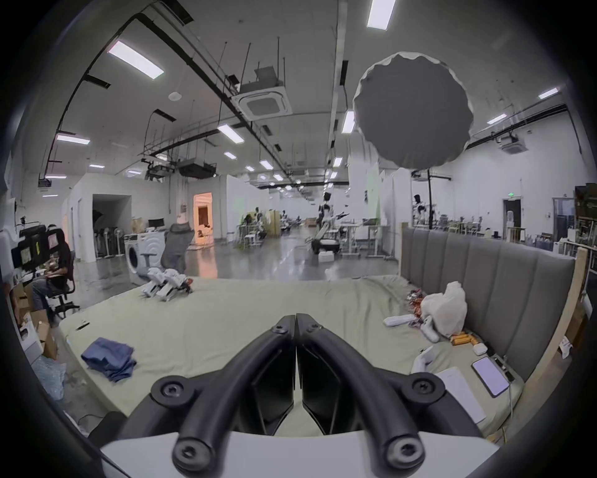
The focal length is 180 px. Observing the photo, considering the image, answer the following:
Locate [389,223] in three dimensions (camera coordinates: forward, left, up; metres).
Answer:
(3.562, -1.993, 0.348)

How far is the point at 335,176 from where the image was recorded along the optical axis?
7.496m

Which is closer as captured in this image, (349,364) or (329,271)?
(349,364)

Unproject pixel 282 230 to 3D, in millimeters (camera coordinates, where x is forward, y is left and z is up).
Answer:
(7869, 718, 400)

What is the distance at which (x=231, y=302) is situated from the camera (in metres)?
0.897

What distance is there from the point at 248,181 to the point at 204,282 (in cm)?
745.5

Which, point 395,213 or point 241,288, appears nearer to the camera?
point 241,288

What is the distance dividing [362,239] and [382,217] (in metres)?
1.654

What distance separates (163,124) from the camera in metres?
4.752

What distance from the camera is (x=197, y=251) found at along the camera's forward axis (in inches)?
213.44

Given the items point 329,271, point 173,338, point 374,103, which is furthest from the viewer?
point 329,271

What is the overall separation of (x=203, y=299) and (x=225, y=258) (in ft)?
12.267

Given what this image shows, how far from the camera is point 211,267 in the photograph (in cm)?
359.5

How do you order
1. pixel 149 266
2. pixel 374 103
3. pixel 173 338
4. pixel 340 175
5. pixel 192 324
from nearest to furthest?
pixel 173 338 < pixel 192 324 < pixel 374 103 < pixel 149 266 < pixel 340 175

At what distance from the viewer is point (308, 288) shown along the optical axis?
1.079 metres

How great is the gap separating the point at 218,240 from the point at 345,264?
5733 mm

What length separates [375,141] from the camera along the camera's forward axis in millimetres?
1074

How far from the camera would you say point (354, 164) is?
5.835 meters

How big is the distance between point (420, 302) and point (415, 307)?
0.047 meters

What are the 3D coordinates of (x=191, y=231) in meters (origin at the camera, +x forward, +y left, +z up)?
(2.180, 1.501, 0.116)

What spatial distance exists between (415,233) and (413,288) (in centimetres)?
33.2

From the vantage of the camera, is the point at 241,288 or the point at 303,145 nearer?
the point at 241,288

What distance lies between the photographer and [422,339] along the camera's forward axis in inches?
18.48
